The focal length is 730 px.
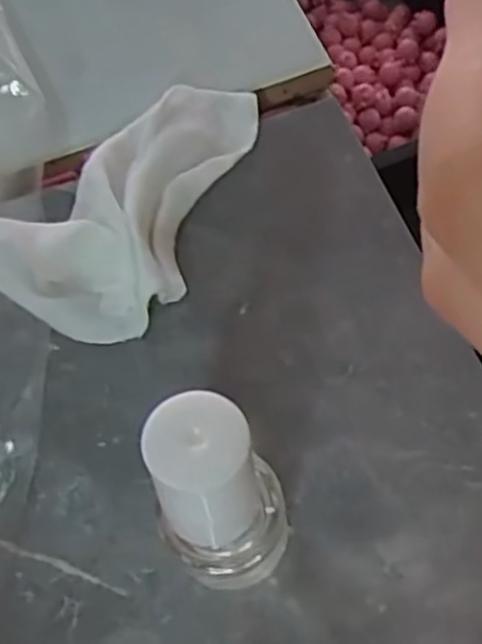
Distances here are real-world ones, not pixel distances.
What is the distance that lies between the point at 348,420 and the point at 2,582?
0.08 meters

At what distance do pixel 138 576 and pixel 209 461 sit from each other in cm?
6.2

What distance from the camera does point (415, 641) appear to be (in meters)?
0.14

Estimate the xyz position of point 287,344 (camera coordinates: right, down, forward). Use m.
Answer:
(0.011, 0.005, 0.166)

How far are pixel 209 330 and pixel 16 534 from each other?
0.06 meters

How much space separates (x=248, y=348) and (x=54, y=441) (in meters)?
0.05

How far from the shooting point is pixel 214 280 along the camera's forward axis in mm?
174

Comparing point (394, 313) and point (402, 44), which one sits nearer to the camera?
point (394, 313)

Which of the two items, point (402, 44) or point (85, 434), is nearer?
point (85, 434)

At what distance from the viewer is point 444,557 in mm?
142

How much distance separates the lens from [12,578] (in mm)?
148

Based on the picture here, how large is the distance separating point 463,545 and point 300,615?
3.5 centimetres

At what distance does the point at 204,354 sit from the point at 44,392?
0.04 m

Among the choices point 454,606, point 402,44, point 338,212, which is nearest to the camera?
point 454,606

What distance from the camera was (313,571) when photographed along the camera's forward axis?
5.65 inches

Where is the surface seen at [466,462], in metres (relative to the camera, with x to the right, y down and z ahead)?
(0.047, 0.029, 0.149)

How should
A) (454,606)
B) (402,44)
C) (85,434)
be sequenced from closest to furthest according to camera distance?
(454,606) → (85,434) → (402,44)

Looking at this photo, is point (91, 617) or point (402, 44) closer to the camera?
point (91, 617)

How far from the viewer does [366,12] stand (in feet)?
3.43

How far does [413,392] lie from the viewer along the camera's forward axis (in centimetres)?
15.7

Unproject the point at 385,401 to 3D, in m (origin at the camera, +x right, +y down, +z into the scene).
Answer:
(0.031, 0.017, 0.157)

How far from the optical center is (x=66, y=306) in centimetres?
16.5

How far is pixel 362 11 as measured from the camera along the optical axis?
41.22 inches
